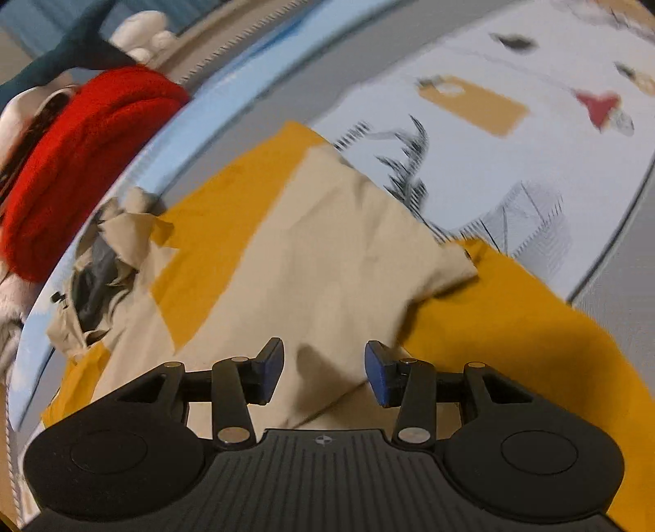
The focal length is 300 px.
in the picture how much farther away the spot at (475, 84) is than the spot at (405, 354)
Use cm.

8.8 cm

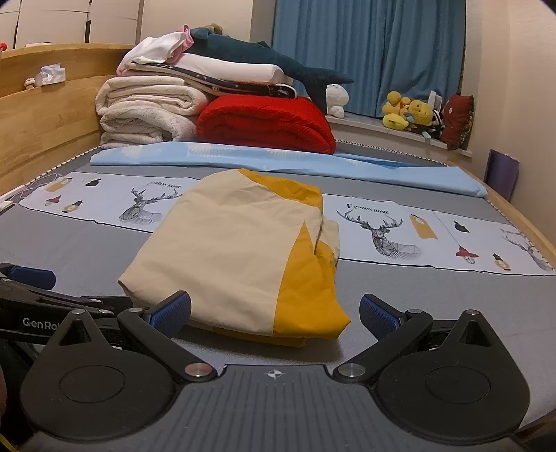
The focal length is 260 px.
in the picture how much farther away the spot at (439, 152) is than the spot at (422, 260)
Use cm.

82.0 cm

